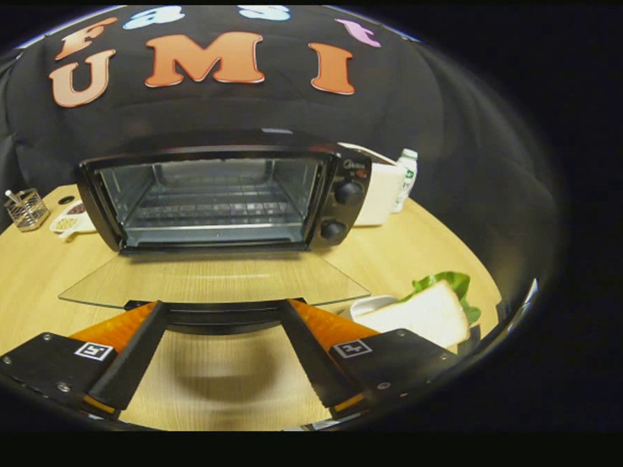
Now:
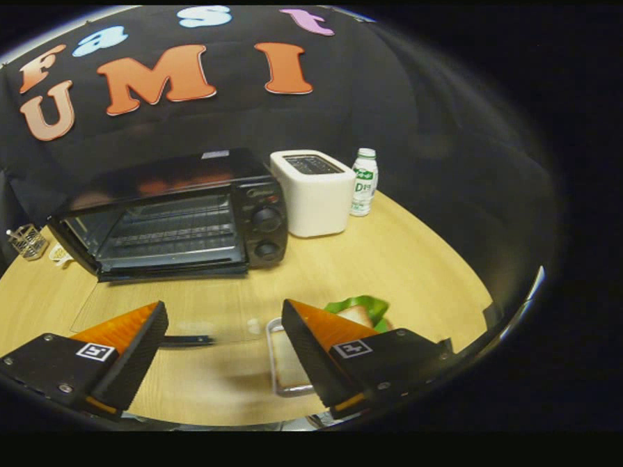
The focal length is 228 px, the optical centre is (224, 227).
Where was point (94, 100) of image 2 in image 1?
[134, 70]
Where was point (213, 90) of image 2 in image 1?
[261, 77]
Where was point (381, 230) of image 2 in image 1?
[413, 228]
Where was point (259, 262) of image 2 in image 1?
[321, 244]
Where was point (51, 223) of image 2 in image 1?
[83, 173]
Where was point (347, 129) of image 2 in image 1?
[378, 132]
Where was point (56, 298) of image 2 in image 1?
[57, 275]
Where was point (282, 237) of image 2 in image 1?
[351, 218]
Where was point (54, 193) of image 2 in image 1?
[60, 163]
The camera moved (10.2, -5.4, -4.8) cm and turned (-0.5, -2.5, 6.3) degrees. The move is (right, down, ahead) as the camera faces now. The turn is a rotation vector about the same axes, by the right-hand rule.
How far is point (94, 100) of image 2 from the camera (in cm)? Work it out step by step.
Same point in image 1: (134, 70)
Lens distortion: too large to triangulate
Depth ≈ 52.6 cm
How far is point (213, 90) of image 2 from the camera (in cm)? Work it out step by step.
Same point in image 1: (261, 77)
Lens distortion: too large to triangulate
Depth ≈ 54.7 cm
